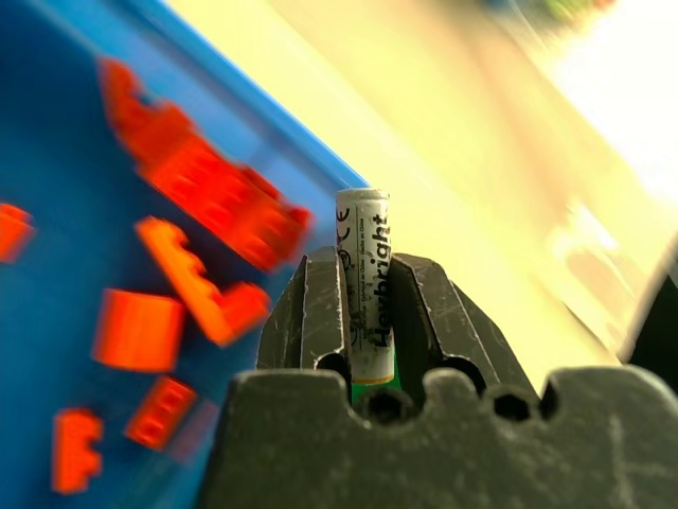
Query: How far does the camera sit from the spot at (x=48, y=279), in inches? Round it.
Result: 7 in
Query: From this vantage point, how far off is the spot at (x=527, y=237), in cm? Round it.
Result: 32 cm
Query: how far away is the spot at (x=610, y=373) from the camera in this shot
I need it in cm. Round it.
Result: 6 cm
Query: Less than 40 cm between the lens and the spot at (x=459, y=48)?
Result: yep
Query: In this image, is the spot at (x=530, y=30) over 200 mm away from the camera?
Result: yep
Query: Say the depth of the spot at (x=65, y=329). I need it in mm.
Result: 181 mm
